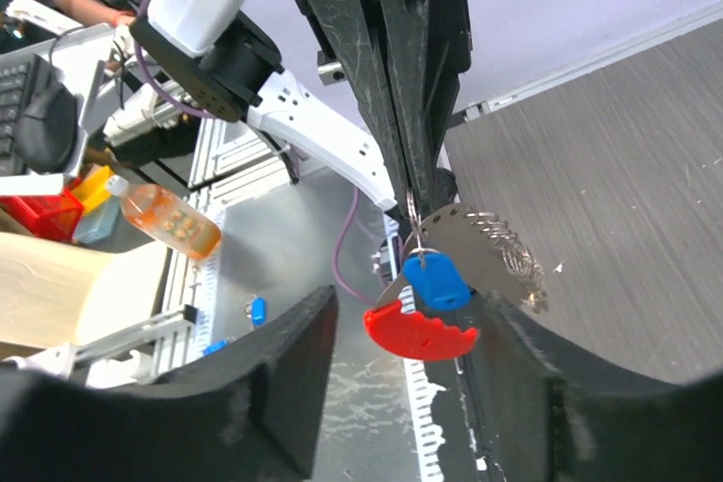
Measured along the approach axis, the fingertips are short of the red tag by 1.1 in.
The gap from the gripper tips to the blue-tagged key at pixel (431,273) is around 1.9 in.
